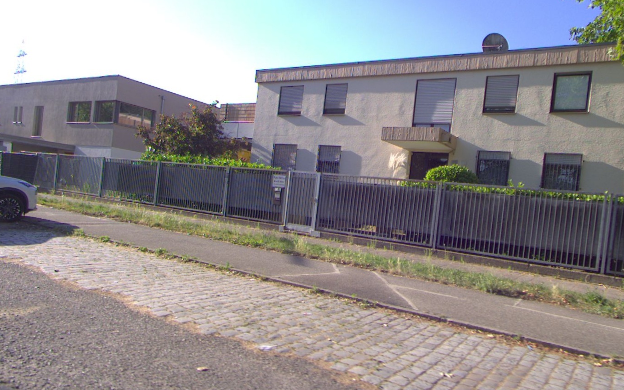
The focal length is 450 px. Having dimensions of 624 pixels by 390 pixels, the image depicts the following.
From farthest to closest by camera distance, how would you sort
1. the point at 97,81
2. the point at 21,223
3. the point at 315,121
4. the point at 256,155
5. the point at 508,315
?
the point at 97,81
the point at 256,155
the point at 315,121
the point at 21,223
the point at 508,315

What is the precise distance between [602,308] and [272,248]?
22.8ft

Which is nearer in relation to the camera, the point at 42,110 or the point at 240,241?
the point at 240,241

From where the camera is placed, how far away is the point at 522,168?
15.9 metres

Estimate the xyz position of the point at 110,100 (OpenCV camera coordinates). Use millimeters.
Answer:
(-13167, -5933, 31451)

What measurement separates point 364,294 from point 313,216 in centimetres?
853

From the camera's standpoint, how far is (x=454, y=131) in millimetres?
17487

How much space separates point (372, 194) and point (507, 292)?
6.61 meters

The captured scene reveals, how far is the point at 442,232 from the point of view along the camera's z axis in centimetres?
1250

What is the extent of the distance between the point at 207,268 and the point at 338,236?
6710 millimetres

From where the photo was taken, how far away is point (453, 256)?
12054 mm

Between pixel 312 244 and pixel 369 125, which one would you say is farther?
pixel 369 125

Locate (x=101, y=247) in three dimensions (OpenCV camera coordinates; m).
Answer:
(-4.14, 1.02, 9.33)

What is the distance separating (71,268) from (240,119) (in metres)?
21.0

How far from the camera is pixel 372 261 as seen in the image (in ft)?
32.1

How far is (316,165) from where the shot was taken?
69.8 feet

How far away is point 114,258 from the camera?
324 inches

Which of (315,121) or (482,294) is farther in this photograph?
(315,121)

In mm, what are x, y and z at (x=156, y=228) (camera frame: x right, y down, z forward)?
(-4437, 938, 13471)

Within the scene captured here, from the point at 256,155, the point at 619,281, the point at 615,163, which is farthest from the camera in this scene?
the point at 256,155

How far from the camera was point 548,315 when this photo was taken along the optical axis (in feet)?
20.7

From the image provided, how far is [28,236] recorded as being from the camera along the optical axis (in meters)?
10.2

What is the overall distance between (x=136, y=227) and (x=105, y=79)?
73.1ft
